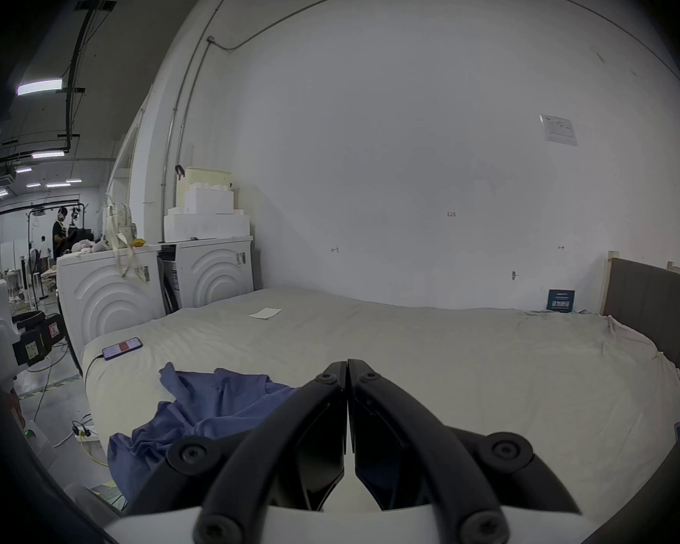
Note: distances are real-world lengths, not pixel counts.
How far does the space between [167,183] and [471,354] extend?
234.3cm

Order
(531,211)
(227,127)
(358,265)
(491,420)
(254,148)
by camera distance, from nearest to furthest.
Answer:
(491,420), (531,211), (358,265), (254,148), (227,127)

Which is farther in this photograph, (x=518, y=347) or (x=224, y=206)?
(x=224, y=206)

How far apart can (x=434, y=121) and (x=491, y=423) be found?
1.249 m

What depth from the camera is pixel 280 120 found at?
4.326ft

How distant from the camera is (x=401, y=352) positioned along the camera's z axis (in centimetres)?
61.9

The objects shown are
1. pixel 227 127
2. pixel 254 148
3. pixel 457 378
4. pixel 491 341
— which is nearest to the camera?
pixel 457 378

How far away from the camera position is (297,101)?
122.9cm

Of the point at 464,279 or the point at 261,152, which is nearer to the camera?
the point at 464,279

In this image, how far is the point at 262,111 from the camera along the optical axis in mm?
1383

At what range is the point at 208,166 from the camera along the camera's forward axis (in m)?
1.790

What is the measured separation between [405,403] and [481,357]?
63.5 centimetres

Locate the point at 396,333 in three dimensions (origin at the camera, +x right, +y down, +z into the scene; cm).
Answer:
(20.2, 22.0, 75.1)

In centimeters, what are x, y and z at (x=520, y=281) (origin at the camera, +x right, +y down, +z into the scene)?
(88.0, 5.1, 83.2)

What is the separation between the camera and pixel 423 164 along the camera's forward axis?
3.169 feet

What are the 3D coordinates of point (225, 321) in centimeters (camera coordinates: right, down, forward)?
(-46.7, 20.3, 80.4)

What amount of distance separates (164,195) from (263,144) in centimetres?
100.2

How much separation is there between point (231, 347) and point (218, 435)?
378mm

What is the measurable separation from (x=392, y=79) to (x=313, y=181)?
0.799 metres

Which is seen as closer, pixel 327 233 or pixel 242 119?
pixel 327 233

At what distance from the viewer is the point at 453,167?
2.959 ft

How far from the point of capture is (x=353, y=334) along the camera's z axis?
0.754m

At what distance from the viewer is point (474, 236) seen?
0.914 metres
